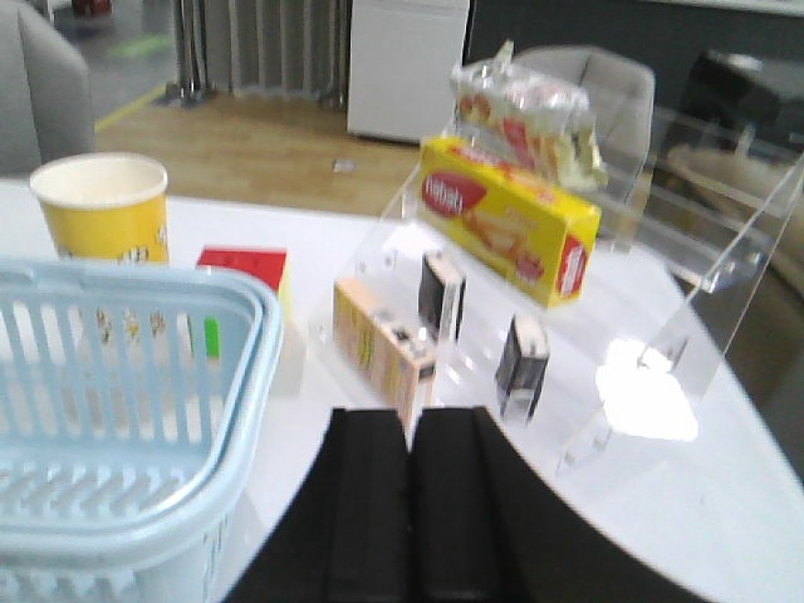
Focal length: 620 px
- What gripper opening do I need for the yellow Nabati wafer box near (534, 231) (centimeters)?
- 8.7 centimeters
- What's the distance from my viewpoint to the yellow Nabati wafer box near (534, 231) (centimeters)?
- 49.1 centimeters
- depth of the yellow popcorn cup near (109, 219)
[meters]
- 0.555 meters
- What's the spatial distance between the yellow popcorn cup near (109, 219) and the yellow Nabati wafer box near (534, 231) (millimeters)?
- 371 millimeters
